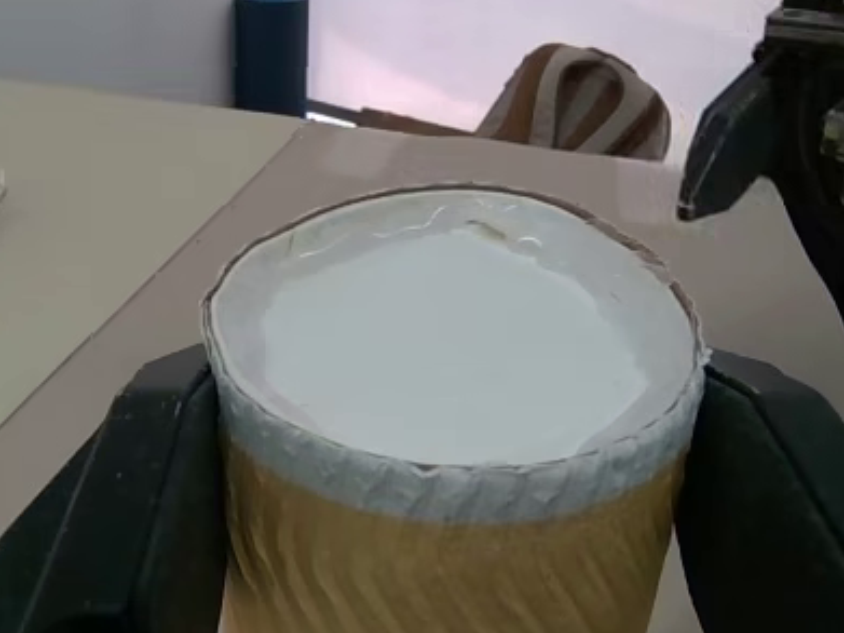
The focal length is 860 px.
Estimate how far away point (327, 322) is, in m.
0.090
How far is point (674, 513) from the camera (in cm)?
8.9
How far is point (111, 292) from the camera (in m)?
0.461
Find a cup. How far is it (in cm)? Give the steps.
Location: (458, 368)
Edge pixels: (228, 510), (675, 497)
Apparent span = sqrt((675 - 228)^2 + (510 - 497)^2) = 447 px
True span ≈ 4.3 cm
Distance = focal length * true span / apparent span = 860 * 4.3 / 447 = 8.3 cm
